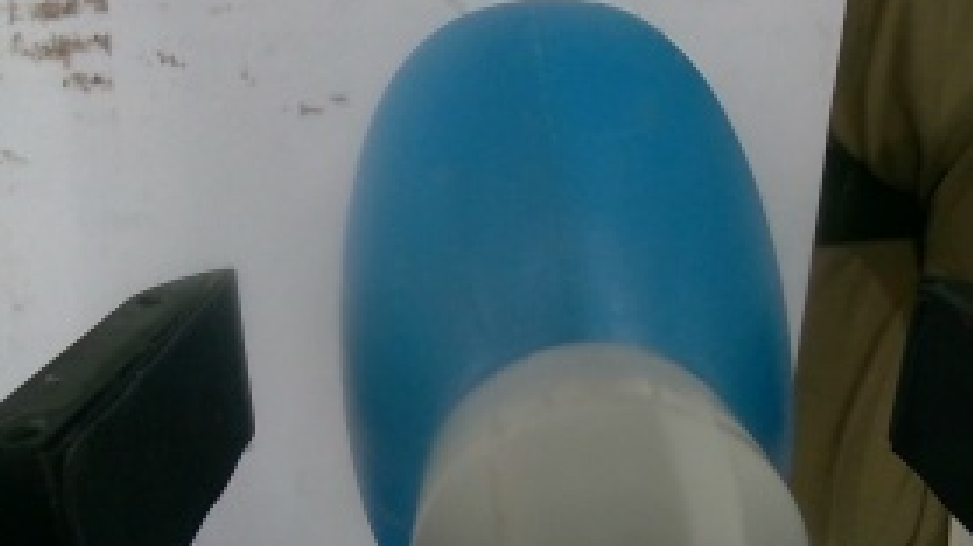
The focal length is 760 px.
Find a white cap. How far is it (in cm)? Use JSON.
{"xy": [610, 544], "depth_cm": 5.7}
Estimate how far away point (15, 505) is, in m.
0.061
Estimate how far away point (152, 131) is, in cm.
23.8
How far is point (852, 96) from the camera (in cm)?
36.5
